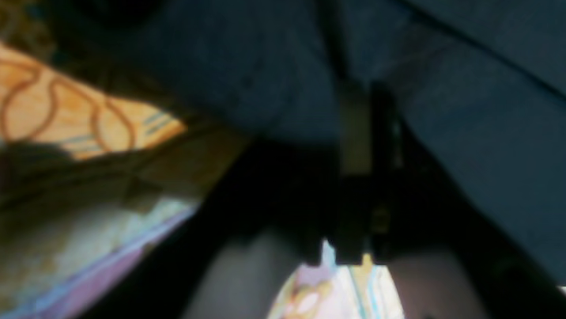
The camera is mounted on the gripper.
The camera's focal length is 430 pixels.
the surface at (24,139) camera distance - 9.4 centimeters
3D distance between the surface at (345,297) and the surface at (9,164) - 10.1 centimeters
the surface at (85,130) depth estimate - 9.7 centimeters
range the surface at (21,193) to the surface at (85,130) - 1.8 centimeters
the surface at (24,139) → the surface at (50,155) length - 0.6 centimeters
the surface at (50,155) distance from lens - 9.6 centimeters
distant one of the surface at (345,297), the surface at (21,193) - the surface at (345,297)
